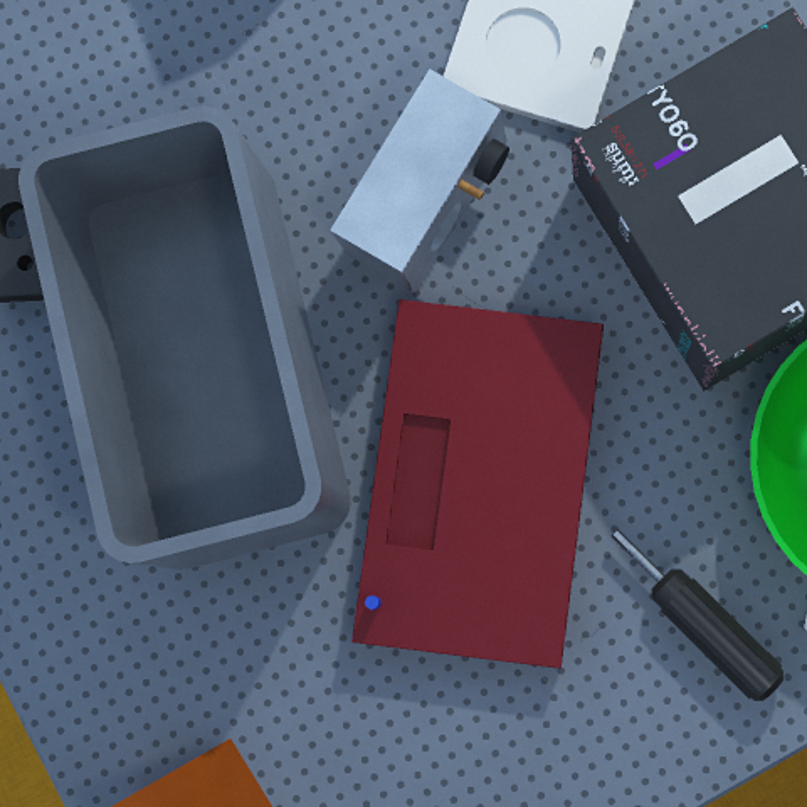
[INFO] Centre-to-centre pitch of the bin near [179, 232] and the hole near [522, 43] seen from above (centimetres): 21.8
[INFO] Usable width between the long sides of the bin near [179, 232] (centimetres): 8.5
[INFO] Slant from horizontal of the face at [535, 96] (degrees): 0
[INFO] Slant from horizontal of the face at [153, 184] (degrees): 88
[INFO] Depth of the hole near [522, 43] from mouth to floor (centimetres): 0.4
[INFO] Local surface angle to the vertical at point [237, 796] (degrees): 41
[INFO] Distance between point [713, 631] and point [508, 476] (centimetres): 12.0
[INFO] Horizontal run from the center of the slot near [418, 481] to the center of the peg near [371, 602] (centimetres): 6.0
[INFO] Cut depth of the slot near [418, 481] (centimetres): 0.4
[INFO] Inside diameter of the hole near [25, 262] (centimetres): 0.8
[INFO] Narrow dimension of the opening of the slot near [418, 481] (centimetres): 2.3
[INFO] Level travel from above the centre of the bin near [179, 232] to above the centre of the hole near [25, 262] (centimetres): 10.0
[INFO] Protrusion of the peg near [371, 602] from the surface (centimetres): 1.3
